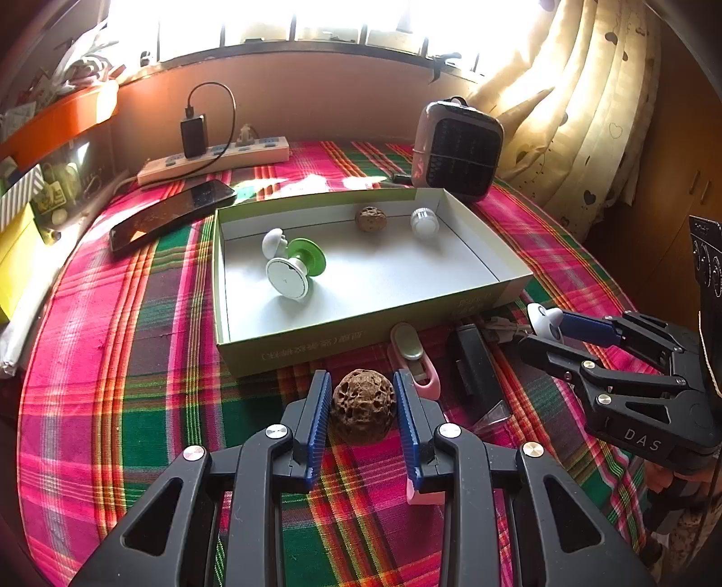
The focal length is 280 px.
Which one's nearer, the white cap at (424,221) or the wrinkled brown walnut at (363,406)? Should be the wrinkled brown walnut.
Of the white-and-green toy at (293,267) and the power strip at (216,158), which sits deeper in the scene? Farther: the power strip
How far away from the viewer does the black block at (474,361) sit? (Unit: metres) The camera is 0.152 m from the black block at (474,361).
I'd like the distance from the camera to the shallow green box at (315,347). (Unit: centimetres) Estimated at 15.7 cm.
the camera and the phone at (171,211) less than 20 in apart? Yes
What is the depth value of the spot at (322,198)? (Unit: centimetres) It's roughly 24.2 cm from the lens.
